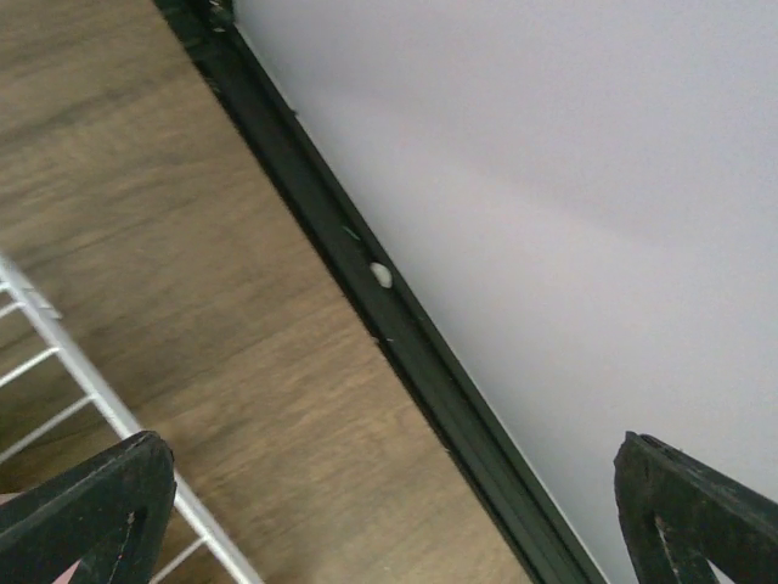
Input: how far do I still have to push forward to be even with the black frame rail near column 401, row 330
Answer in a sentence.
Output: The forward distance from the fingertips along the approach axis to the black frame rail near column 401, row 330 is 23.5 cm.
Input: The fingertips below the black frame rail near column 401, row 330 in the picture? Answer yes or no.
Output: Yes.
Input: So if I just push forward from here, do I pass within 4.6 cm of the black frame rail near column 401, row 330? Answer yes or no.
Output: no
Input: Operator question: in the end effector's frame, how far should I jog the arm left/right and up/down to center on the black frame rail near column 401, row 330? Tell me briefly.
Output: Shift 0.6 cm to the right and 10.3 cm down.
